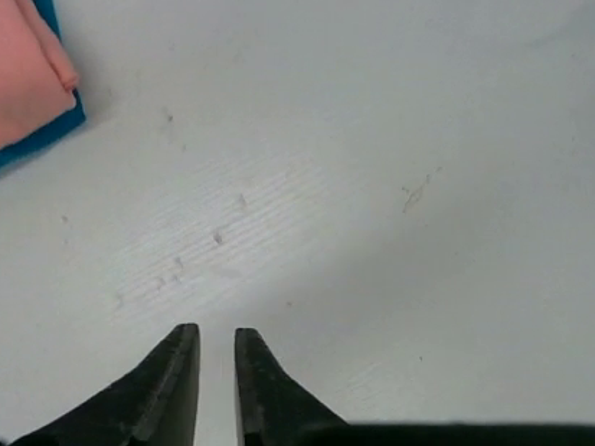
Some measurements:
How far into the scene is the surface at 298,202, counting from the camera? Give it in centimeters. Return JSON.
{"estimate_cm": 37.2}
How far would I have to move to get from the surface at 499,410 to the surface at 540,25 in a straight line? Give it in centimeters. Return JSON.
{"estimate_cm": 25.0}
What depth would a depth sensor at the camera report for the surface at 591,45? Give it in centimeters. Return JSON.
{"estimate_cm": 39.1}
